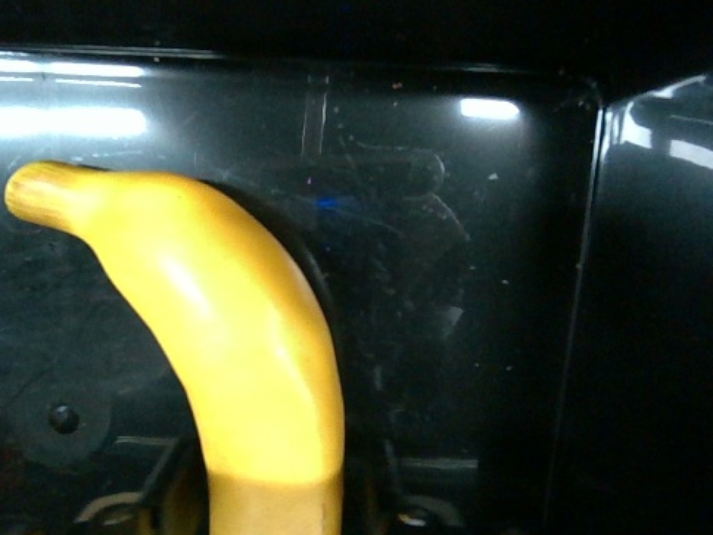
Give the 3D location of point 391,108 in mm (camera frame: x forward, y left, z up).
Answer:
(155, -9, 43)

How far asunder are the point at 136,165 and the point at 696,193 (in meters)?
0.140

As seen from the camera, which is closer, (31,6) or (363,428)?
(31,6)

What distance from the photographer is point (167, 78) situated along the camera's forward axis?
0.503 ft

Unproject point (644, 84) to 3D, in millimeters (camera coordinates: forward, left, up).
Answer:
(145, -70, 45)

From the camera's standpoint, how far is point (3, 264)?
161 mm

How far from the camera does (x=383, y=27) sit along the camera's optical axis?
13.3 cm

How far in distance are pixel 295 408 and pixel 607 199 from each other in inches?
3.88

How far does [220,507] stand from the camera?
0.425ft

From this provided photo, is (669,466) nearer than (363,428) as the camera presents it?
Yes

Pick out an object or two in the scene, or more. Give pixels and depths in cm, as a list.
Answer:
- banana (236, 341): 12.5 cm

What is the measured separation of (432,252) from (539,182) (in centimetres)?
3.5

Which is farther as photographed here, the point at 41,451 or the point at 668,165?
the point at 41,451

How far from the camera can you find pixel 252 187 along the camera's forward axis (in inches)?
6.22

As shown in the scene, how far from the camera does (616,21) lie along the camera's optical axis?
0.416 feet

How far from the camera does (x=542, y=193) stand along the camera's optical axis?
0.160m

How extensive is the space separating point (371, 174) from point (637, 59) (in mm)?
69

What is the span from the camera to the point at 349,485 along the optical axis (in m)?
0.154
